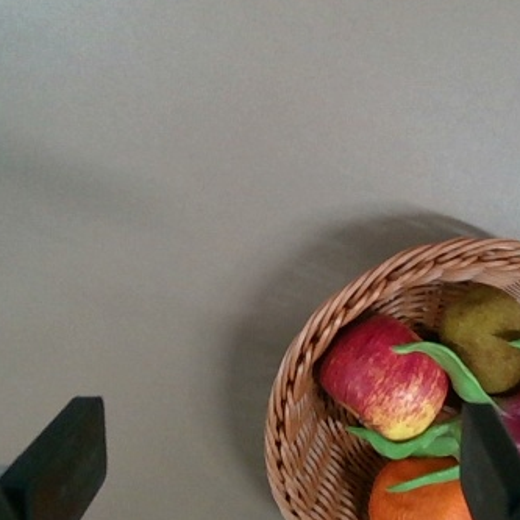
Counting the apple and the green fruit at column 484, row 319, how many lie further right in the image than the green fruit at column 484, row 319: none or one?
Options: none | one
none
If a visual-servo error is the green fruit at column 484, row 319's pixel position minus the apple's, does the x part of that error point right or left?
Options: left | right
right
